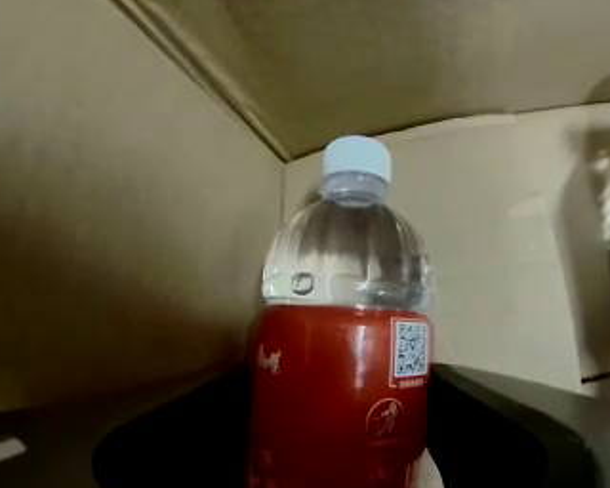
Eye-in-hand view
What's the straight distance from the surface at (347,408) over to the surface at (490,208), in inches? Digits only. 4.5
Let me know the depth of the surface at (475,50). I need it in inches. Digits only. 3.7
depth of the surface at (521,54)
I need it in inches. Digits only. 3.5
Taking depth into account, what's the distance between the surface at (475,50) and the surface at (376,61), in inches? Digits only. 1.7
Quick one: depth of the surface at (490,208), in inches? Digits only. 4.8
